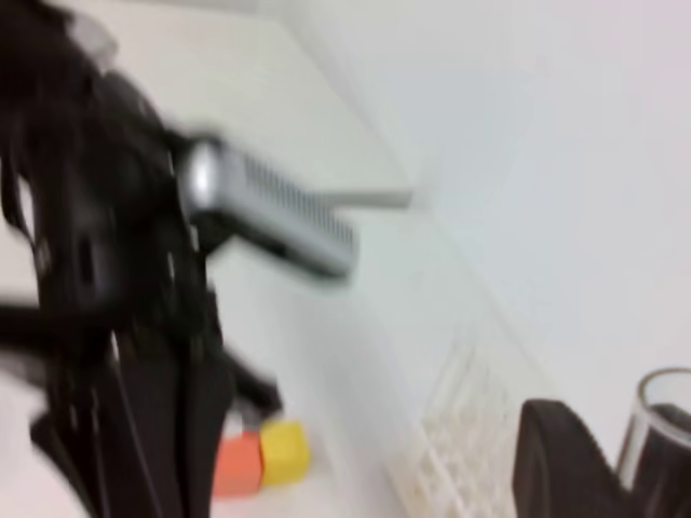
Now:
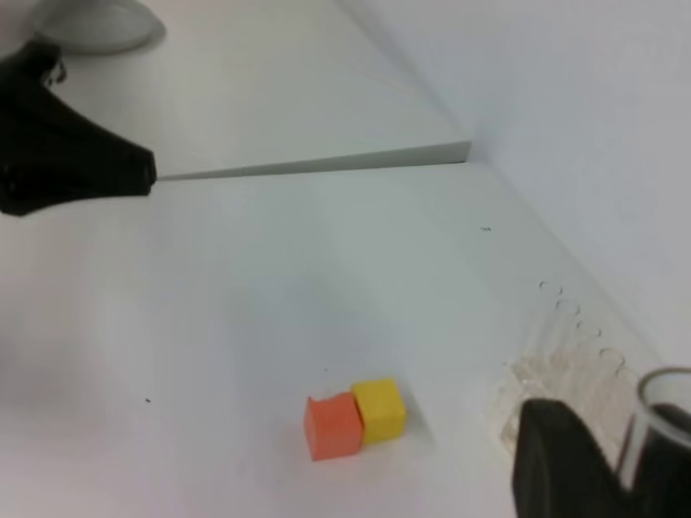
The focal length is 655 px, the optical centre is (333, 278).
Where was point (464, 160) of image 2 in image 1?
[407, 206]
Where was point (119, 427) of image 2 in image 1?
[4, 446]
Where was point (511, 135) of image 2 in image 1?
[451, 187]
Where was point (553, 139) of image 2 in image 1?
[489, 197]
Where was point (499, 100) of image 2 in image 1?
[443, 153]
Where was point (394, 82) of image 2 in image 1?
[347, 121]
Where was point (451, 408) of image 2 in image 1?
[359, 455]
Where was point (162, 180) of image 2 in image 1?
hidden
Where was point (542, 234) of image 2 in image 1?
[471, 288]
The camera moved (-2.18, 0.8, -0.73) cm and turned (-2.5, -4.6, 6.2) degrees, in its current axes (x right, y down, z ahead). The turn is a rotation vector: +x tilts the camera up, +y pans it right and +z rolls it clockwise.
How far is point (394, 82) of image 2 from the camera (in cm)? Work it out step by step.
Match in image 1: (347, 121)
Lens distortion: small
Corrected for the turn = (347, 121) rotated by (2.5, 4.6, -6.2) degrees = (381, 86)
Shift in x = 381 - 394 = -13 px
Pixels from centre = 381 - 333 = 48 px
Depth = (focal length * move right - pixels from centre * move ahead) / shift = (655 * (-2.18) - 48 * (-0.73)) / (-13) = (-1427.9 - (-35.04)) / (-13) = -1392.86 / (-13) = 107.1 cm
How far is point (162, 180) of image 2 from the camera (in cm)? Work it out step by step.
Match in image 1: hidden, so can't triangulate
Estimated depth ≈ 78.9 cm
